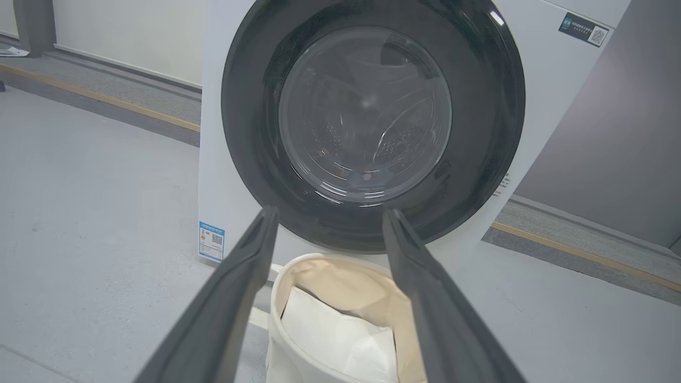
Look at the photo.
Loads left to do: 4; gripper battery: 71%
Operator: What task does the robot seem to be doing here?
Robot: Loading or unloading laundry
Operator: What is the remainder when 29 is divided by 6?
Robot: The remainder is 5, because 6 times 4 is 24 and 29 minus 24 is 5.
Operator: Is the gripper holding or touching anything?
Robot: The gripper's fingers are open and don't appear to be holding anything.
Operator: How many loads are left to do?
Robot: 4 loads
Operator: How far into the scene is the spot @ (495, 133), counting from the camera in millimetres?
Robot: Approximately 391 mm.
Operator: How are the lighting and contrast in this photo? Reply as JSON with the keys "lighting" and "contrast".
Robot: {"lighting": "bright", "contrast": "low, slightly hazy"}
